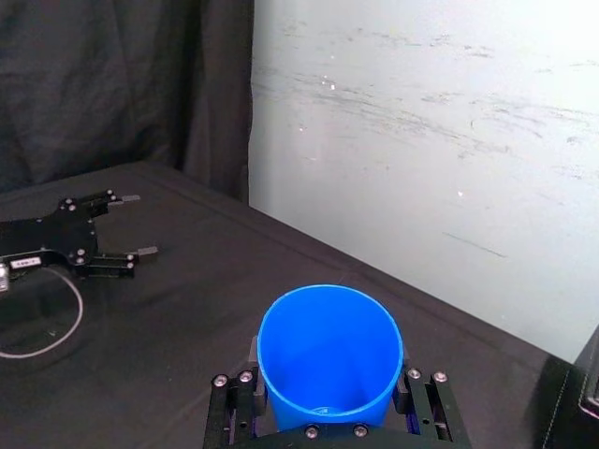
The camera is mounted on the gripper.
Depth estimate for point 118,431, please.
12.4 inches.
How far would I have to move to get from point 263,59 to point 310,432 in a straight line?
36.1 inches.
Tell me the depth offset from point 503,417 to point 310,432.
-8.8 inches.
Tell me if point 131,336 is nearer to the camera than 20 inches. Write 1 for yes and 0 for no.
1
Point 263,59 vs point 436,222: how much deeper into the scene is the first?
6.4 inches.
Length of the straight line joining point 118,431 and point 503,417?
13.8 inches.
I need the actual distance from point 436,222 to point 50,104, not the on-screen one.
30.0 inches.
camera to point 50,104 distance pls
26.3 inches.
